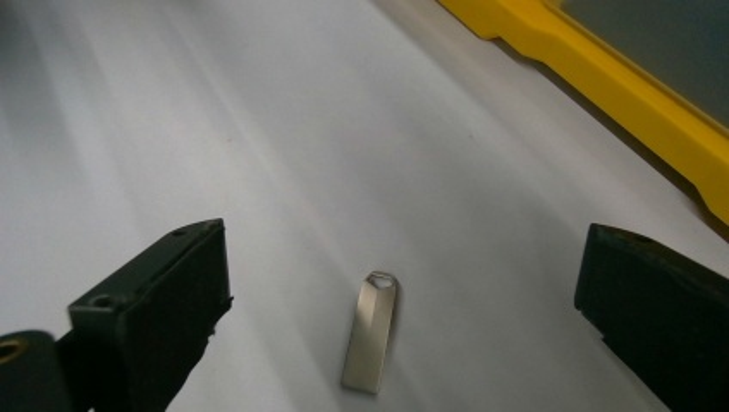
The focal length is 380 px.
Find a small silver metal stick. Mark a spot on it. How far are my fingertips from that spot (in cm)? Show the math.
Where the fingertips would meet: pixel (393, 227), depth ≈ 11.2 cm
Small silver metal stick: pixel (370, 333), depth ≈ 12.4 cm
Forward = object depth − fingertip depth = 12.4 − 11.2 = 1.2 cm
Right of the fingertips ≈ -0.7 cm
Down from the fingertips ≈ 3.6 cm
Total distance = √(forward² + right² + down²) = √(1.2² + (-0.7)² + 3.6²) = 3.9 cm
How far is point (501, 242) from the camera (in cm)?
13.8
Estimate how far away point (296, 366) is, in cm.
12.2
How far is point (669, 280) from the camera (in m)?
0.067
